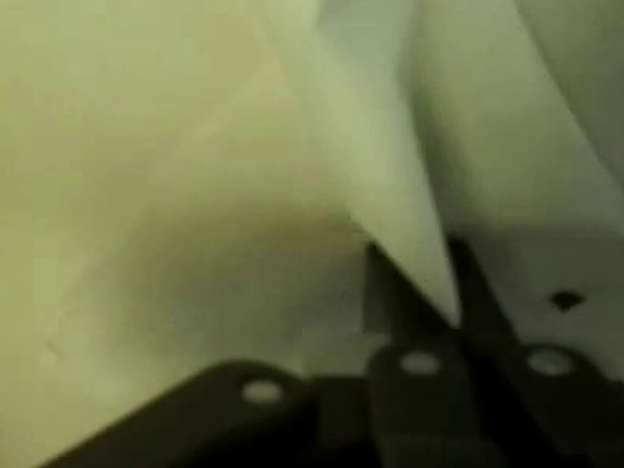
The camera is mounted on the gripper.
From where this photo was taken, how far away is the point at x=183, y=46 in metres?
0.144 metres

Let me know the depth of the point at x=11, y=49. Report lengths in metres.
0.144 metres

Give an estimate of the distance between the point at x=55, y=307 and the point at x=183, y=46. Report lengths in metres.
0.051 metres

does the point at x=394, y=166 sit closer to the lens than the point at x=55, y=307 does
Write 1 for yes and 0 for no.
1

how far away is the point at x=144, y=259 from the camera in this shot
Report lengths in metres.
0.164 metres

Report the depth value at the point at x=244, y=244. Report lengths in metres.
0.161 metres

